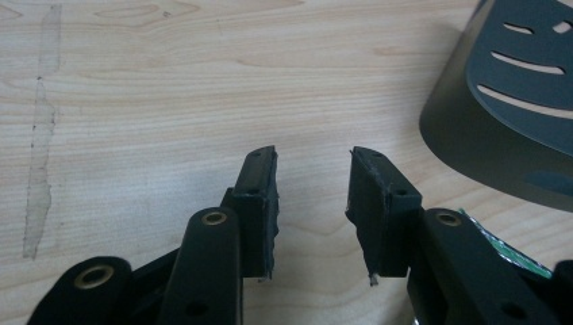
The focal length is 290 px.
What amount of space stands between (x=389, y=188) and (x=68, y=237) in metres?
0.127

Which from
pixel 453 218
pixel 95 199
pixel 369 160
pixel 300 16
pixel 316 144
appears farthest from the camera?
pixel 300 16

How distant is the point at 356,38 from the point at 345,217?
0.126 m

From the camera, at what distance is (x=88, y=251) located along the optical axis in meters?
0.119

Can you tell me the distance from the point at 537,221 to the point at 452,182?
47 millimetres

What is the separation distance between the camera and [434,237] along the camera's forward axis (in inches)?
2.56

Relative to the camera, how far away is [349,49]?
19.3cm

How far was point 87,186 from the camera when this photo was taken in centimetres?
13.1

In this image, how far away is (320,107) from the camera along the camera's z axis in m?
0.168

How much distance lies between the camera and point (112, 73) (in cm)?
16.0

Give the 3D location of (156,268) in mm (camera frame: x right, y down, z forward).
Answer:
(-28, 23, 63)

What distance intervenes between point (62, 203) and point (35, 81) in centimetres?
7.3

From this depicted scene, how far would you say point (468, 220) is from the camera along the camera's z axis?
0.071 metres

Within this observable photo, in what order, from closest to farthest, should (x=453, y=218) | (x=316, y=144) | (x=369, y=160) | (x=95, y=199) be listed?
1. (x=453, y=218)
2. (x=369, y=160)
3. (x=95, y=199)
4. (x=316, y=144)

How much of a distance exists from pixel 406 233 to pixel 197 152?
0.105m

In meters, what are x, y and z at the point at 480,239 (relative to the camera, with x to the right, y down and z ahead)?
(0.043, 0.017, 0.065)

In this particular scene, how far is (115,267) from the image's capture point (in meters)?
0.059

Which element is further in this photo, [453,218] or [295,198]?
[295,198]

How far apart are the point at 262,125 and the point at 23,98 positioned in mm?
121

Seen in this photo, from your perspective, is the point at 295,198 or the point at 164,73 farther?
the point at 164,73

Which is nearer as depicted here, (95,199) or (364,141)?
(95,199)

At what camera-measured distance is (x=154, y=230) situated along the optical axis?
4.95 inches

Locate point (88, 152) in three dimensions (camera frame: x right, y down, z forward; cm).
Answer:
(-9.4, -0.5, 13.8)
